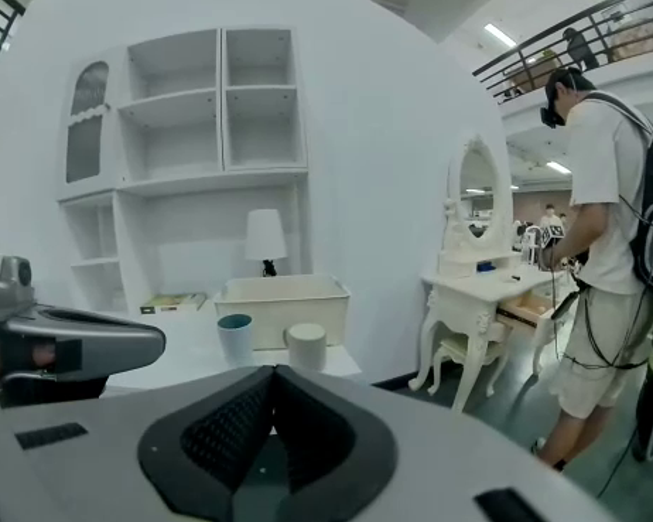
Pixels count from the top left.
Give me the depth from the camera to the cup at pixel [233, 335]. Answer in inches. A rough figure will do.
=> 15
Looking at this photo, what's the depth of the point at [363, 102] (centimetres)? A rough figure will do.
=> 99
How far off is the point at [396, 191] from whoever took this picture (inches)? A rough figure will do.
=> 44
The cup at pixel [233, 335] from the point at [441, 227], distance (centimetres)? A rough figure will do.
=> 129
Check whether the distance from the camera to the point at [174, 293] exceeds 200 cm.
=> No.
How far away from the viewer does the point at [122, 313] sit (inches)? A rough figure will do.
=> 24
